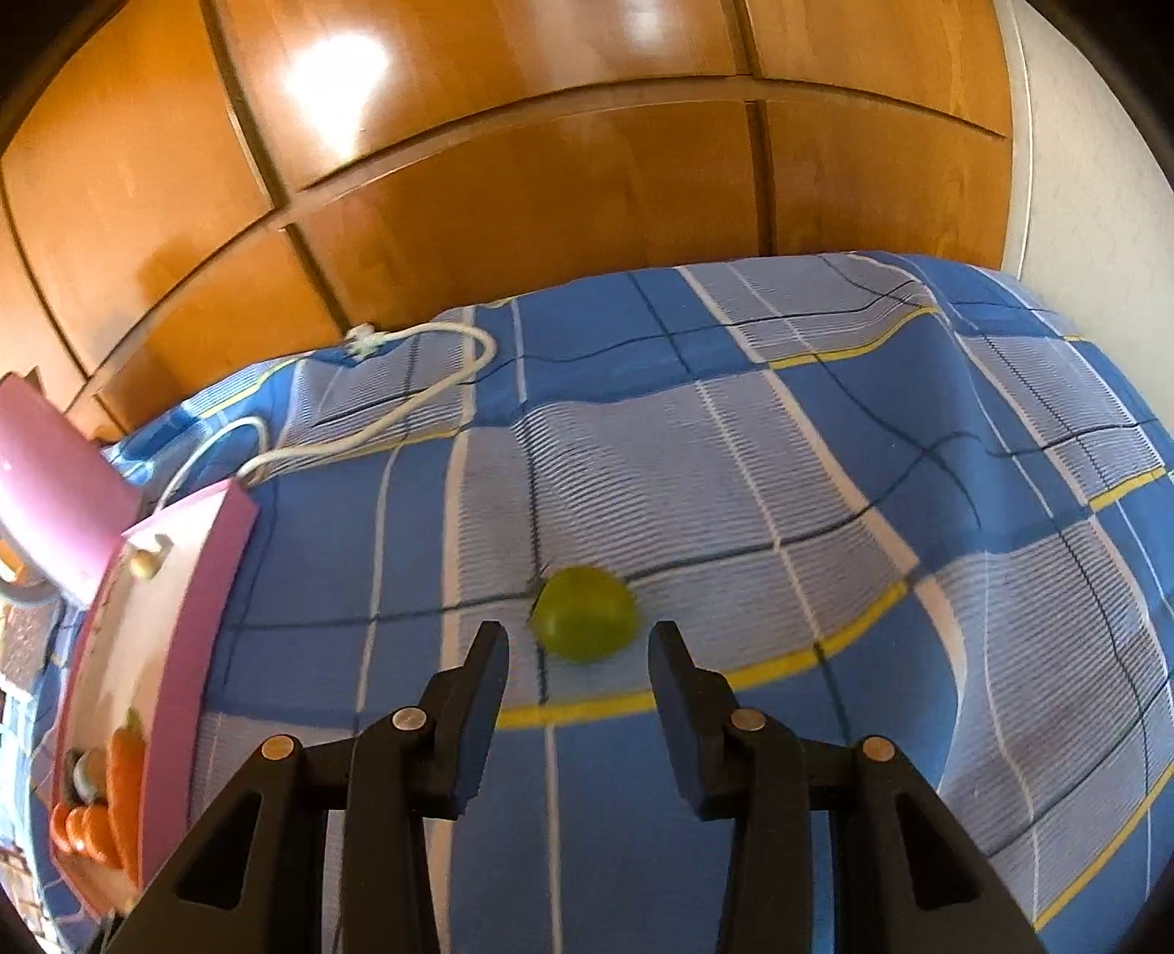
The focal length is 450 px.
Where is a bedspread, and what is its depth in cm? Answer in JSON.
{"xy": [734, 478], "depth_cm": 18.4}
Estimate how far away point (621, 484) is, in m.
0.194
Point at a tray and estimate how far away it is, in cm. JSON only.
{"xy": [197, 624], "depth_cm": 16.9}
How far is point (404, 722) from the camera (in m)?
0.075
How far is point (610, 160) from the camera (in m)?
0.268
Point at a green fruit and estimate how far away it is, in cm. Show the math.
Location: (582, 613)
Endpoints: (528, 626), (637, 602)
Apparent size = √((637 − 528)² + (626 − 602)²) = 112 px
Physical size ≈ 3.6 cm
Depth = focal length × physical size / apparent size = 450 × 3.6 / 112 = 14.5 cm
